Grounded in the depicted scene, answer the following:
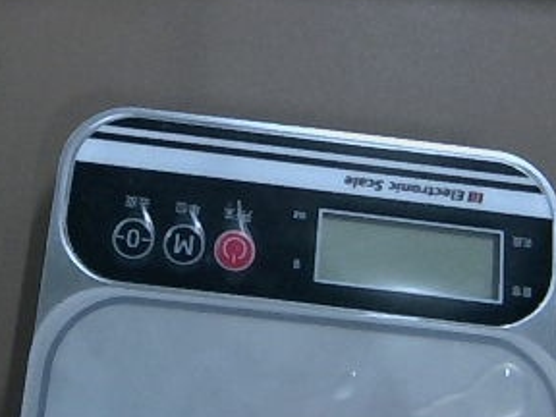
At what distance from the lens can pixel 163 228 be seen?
254 mm

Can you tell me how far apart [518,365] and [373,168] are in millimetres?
67

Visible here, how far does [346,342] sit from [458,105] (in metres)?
0.098

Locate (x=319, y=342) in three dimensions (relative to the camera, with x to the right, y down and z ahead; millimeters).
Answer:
(11, 35, 239)

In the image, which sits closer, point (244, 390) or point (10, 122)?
point (244, 390)

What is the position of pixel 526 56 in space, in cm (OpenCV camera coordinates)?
(8.1, -5.0, 30.3)

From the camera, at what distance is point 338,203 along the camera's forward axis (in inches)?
10.35

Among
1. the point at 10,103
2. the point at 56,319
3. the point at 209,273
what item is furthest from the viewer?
the point at 10,103

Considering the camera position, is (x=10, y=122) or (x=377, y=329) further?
(x=10, y=122)

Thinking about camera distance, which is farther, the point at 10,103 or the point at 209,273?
the point at 10,103

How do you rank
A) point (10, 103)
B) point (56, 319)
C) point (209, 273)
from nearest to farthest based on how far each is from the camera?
point (56, 319)
point (209, 273)
point (10, 103)

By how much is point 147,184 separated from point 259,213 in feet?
0.109

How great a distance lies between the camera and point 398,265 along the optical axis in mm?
262

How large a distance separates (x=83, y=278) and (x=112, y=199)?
2.4 centimetres

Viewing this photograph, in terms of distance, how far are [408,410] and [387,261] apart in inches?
1.72

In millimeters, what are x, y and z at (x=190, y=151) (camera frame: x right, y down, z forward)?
(-25, -16, 259)

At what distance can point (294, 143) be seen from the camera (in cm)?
26.4

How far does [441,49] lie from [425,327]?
0.101 m

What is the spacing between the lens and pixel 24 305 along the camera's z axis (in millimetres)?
264

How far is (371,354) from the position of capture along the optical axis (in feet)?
0.788

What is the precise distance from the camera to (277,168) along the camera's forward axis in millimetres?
262

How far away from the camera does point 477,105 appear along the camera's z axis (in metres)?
0.298

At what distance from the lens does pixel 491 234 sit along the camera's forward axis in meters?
0.268
